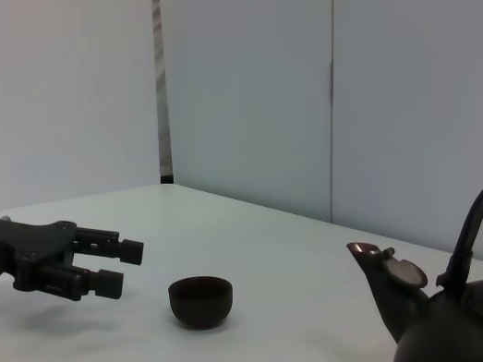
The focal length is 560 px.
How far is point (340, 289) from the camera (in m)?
0.507
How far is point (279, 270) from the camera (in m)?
0.562
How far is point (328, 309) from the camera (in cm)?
46.6
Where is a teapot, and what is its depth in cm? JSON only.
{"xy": [439, 347], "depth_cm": 25.3}
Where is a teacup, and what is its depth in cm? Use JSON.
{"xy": [200, 300], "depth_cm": 42.2}
